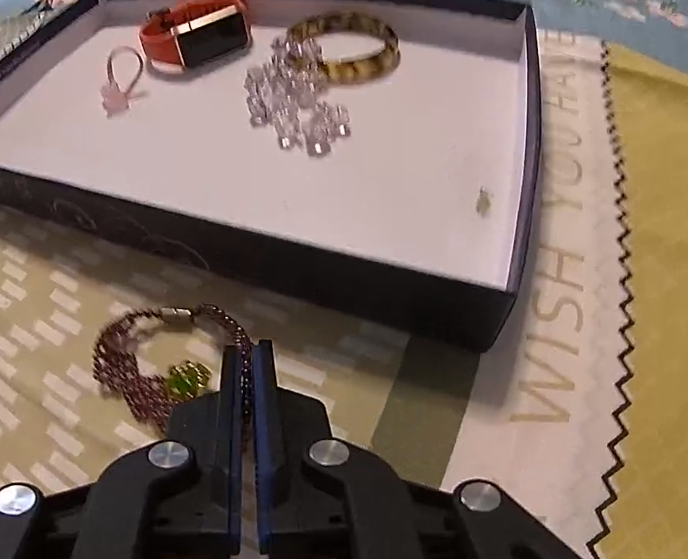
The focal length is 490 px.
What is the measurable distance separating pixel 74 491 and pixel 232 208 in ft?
0.43

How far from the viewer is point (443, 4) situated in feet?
0.76

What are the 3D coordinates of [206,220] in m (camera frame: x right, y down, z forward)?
(-0.040, -0.017, 0.137)

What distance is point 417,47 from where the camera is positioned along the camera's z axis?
245 mm

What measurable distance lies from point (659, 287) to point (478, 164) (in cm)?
8.8

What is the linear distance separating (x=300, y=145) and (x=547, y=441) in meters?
0.15

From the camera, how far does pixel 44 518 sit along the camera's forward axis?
0.06 metres

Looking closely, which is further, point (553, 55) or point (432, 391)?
point (553, 55)

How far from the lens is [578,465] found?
0.401 feet

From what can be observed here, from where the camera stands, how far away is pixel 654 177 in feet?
0.60

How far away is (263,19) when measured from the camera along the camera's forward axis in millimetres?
266

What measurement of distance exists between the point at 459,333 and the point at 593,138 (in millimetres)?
129

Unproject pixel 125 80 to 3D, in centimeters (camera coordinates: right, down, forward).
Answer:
(-12.3, -11.5, 24.3)

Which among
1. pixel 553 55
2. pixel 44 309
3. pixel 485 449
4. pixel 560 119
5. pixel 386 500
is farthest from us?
pixel 553 55

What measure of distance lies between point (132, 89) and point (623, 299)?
0.831ft

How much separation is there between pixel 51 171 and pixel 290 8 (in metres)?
0.17

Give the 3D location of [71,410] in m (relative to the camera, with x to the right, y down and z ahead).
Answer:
(-0.085, 0.044, 0.135)

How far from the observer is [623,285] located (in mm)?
155

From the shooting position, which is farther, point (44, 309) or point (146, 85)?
point (146, 85)

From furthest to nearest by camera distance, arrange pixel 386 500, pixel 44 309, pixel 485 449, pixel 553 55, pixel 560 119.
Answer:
pixel 553 55 > pixel 560 119 > pixel 44 309 > pixel 485 449 > pixel 386 500

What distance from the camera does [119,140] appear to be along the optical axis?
211 mm

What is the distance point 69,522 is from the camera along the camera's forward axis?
0.208ft

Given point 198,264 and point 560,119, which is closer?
point 198,264
